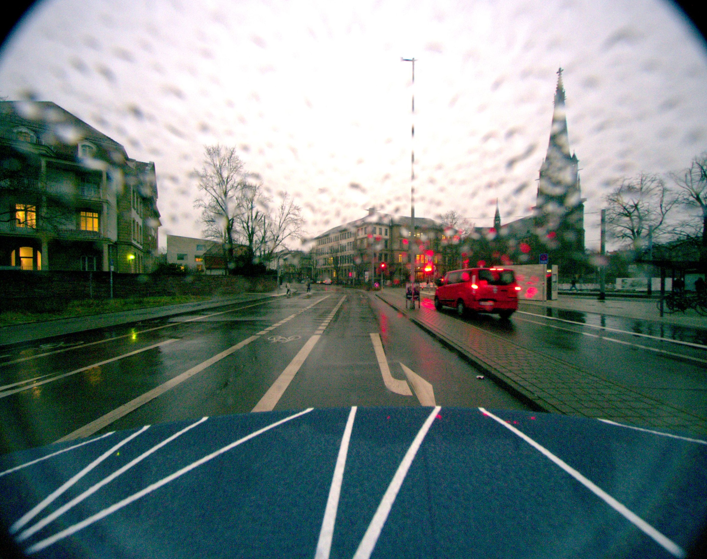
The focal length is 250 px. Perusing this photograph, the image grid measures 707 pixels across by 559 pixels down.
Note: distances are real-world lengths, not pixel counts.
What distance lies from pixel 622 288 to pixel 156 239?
8020cm

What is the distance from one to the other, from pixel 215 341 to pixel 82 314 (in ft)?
33.1

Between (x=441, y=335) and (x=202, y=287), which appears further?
(x=202, y=287)

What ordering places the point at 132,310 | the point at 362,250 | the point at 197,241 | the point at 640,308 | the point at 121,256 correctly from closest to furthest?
the point at 132,310
the point at 640,308
the point at 121,256
the point at 362,250
the point at 197,241

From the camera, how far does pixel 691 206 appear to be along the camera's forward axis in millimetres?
40316

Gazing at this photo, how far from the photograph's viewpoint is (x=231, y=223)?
123 feet

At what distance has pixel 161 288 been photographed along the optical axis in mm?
24109

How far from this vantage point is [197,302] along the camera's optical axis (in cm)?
1853

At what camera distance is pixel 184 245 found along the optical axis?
7721 cm

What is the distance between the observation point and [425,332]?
7363mm

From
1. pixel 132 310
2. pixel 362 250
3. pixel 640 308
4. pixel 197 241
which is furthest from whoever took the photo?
pixel 197 241

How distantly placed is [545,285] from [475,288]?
9.83 m

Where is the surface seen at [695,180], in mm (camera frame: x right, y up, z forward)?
(49212, 14591, 35814)

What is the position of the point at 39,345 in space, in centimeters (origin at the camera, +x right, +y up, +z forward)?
(-893, -178, 704)

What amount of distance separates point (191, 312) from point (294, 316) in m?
6.09

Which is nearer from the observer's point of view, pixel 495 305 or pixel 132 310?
pixel 495 305

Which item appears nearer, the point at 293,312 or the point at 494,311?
the point at 494,311

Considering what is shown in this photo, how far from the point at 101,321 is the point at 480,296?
15.3 meters

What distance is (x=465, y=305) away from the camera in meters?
9.61

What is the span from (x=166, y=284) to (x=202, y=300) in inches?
333

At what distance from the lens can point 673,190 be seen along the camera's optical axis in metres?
43.2

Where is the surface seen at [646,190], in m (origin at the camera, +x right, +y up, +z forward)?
(51.42, 16.21, 43.78)

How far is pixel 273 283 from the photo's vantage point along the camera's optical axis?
1571 inches
